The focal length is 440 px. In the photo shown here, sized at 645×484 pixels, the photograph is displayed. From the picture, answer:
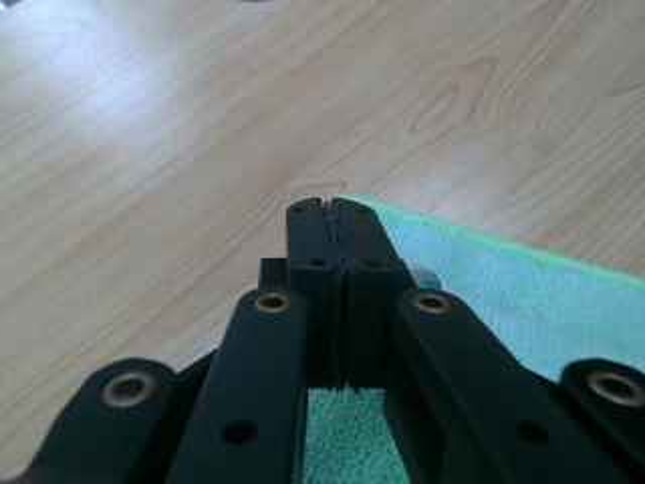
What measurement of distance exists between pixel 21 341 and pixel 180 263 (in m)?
0.059

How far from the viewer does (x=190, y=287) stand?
0.152 meters

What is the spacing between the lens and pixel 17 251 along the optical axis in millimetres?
159

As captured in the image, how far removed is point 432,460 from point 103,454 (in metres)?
0.050

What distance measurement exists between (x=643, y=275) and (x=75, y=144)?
0.228 metres

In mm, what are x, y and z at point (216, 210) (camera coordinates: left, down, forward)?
(41, -12, 168)

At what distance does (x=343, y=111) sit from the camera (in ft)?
0.634

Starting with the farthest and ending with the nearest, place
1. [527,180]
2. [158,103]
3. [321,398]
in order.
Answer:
[158,103], [527,180], [321,398]

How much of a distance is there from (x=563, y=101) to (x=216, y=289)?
6.61 inches

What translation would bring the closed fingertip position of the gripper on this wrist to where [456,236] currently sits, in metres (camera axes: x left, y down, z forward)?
(-0.045, -0.008, 0.049)

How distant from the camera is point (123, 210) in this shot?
168mm

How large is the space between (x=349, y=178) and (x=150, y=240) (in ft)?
0.266

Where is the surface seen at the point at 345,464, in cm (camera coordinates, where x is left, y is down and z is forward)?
(-0.5, 5.4, 10.7)

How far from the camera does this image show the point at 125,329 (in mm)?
145

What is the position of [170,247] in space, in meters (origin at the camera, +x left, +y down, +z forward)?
(0.057, 0.002, 0.160)

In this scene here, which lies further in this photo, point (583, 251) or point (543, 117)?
point (543, 117)

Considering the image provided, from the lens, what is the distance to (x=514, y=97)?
0.646 ft

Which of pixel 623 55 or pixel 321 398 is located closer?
pixel 321 398

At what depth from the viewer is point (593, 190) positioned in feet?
0.567

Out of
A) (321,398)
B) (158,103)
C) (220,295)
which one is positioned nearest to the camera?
(321,398)

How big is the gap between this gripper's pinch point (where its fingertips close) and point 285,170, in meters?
0.076

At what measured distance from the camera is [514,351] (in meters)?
0.142

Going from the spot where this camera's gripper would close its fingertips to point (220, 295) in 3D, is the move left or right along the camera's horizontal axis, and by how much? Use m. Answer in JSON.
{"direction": "left", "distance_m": 0.039}

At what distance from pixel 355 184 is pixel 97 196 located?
0.105m

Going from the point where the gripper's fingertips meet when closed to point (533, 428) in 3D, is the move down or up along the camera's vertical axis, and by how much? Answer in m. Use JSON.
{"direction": "down", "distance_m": 0.016}

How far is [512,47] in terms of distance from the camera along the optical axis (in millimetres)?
213

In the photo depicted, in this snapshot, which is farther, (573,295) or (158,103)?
(158,103)
